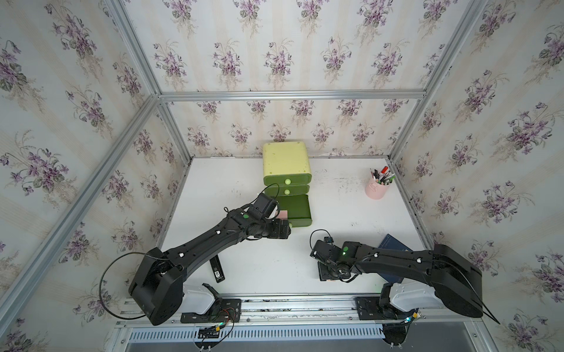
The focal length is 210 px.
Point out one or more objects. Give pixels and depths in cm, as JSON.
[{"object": "pens in cup", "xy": [384, 177], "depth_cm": 101.2}]
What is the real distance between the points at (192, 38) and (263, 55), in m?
0.270
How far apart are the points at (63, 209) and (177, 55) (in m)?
0.655
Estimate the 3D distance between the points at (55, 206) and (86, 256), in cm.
18.1
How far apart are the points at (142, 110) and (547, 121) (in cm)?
130.7
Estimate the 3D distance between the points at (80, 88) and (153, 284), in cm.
59.3
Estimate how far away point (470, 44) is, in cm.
77.7
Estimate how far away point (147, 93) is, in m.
0.915
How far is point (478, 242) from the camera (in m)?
0.767
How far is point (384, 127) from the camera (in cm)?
113.3
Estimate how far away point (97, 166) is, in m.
0.659
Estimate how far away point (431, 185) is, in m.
0.996
